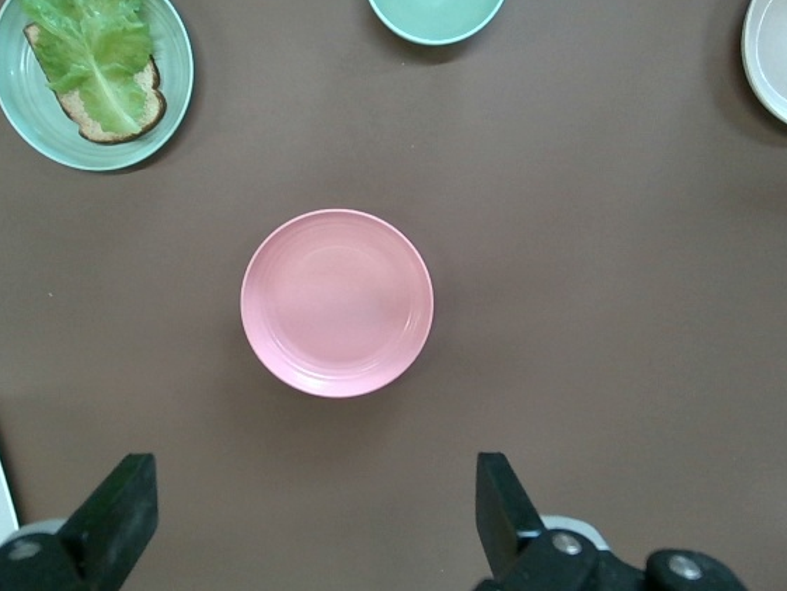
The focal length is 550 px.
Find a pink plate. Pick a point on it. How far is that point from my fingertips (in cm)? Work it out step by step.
Where the fingertips would meet: at (318, 465), depth ≈ 16.4 cm
Pink plate: at (337, 288), depth ≈ 57.7 cm
Forward = object depth - fingertip depth = 57.7 - 16.4 = 41.3 cm
Right of the fingertips ≈ -0.5 cm
Down from the fingertips ≈ -3.2 cm
Distance = sqrt(forward^2 + right^2 + down^2) = sqrt(41.3^2 + (-0.5)^2 + (-3.2)^2) = 41.4 cm
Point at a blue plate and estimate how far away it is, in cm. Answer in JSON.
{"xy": [31, 107], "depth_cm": 54.5}
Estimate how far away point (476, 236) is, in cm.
57.1
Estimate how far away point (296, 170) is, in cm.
56.4
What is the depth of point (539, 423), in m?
0.598
